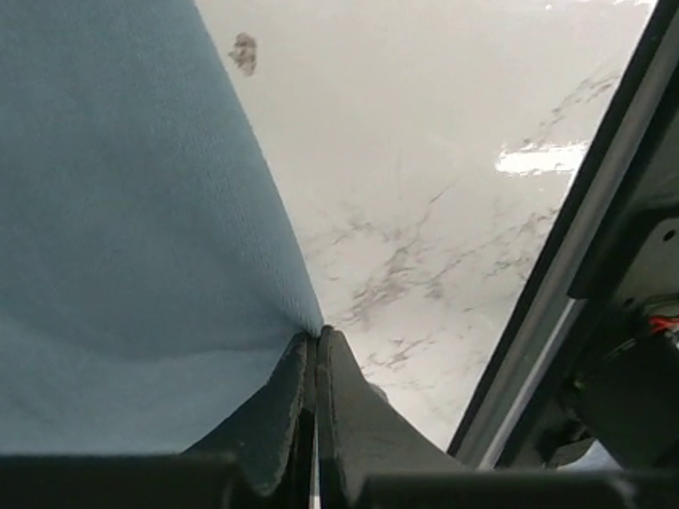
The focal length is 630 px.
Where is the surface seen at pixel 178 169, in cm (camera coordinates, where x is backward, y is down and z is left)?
(-16.1, -2.2, 4.1)

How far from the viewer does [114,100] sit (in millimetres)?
147

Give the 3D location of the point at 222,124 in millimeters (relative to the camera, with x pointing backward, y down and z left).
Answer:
(-160, -33, 30)

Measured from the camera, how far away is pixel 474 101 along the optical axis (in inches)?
8.04

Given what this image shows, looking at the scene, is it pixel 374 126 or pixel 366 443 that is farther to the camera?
pixel 374 126

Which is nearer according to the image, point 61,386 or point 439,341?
point 61,386

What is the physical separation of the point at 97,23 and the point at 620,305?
0.266 m

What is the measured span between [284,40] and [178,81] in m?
0.031

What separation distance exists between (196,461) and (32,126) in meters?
0.134

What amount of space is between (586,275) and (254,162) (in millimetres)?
190

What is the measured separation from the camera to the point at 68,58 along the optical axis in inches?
5.47

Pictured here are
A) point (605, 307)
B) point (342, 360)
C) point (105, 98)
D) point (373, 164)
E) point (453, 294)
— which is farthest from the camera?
point (605, 307)

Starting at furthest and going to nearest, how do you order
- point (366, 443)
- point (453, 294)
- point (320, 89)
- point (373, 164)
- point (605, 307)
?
point (605, 307)
point (453, 294)
point (373, 164)
point (320, 89)
point (366, 443)

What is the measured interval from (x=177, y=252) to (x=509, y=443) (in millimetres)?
271

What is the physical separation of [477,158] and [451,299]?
69 mm

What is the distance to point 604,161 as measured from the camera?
0.252m

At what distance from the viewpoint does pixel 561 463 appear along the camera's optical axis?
40.4 centimetres

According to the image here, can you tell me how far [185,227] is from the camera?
0.170 metres

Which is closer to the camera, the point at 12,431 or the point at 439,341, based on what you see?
the point at 12,431

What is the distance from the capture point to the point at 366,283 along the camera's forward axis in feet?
0.778

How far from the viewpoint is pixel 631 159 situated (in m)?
0.260

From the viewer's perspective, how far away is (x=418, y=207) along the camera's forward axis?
0.223 m

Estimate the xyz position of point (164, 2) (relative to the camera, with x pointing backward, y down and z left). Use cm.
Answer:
(-14.1, -5.7, 3.9)
